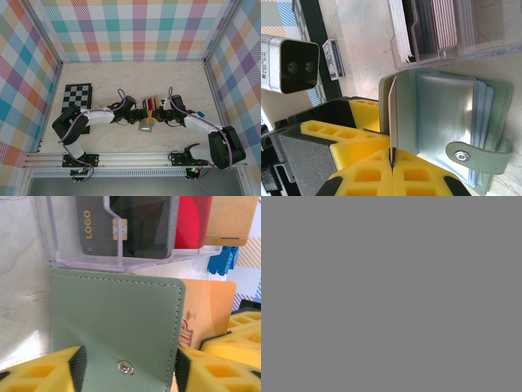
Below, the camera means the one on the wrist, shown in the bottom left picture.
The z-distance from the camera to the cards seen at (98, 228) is 9 centimeters.
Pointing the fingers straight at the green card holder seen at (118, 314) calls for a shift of 1 centimeter to the left and 3 centimeters up.
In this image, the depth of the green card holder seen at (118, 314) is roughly 8 centimeters.
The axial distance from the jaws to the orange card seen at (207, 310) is 1 centimeter.
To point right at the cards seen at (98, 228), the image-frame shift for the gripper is up.
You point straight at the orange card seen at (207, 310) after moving 4 centimeters to the right and 2 centimeters up.
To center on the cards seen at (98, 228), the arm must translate left.
